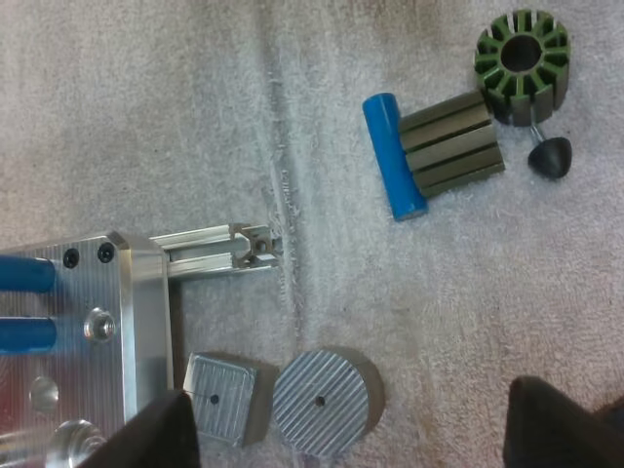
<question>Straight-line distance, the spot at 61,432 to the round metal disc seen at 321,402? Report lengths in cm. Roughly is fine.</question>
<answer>approximately 13 centimetres</answer>
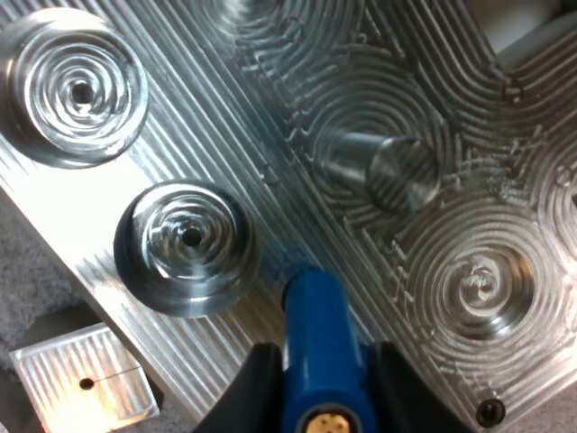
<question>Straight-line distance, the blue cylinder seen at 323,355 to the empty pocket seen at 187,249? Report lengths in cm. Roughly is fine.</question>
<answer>approximately 7 centimetres</answer>
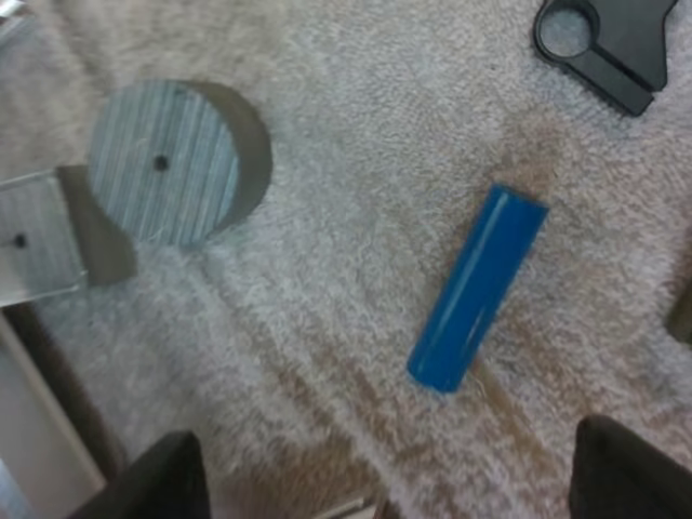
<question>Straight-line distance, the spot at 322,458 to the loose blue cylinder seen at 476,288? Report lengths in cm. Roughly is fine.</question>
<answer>approximately 9 centimetres</answer>
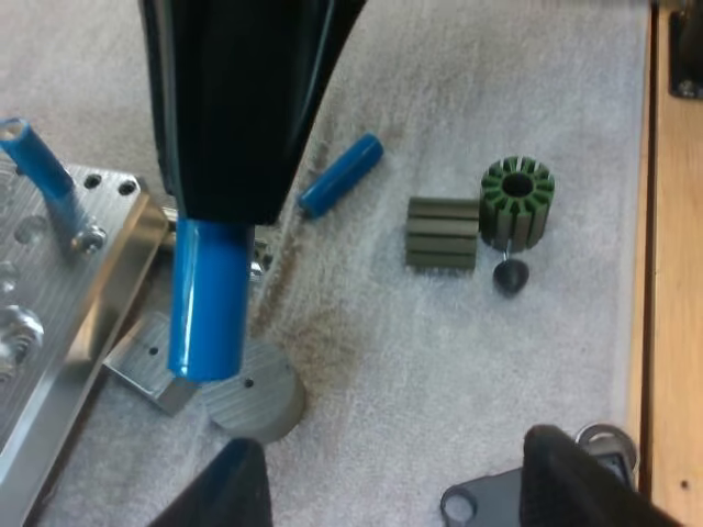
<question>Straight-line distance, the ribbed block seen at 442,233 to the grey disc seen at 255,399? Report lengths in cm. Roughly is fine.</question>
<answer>approximately 13 centimetres</answer>
